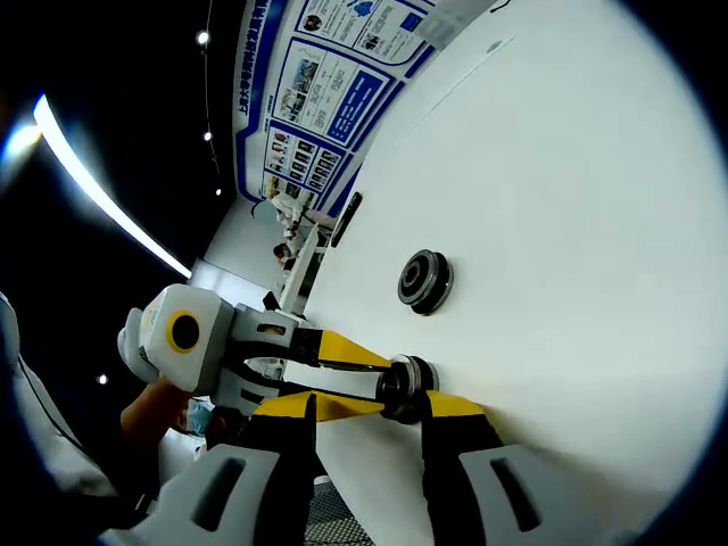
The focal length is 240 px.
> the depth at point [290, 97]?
74.1 in.
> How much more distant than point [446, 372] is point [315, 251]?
77.3 in.
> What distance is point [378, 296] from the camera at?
10.2 in.
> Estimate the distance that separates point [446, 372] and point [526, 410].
2.3 in.
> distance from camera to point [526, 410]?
2.9 in.
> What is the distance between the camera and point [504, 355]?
3.8 in.
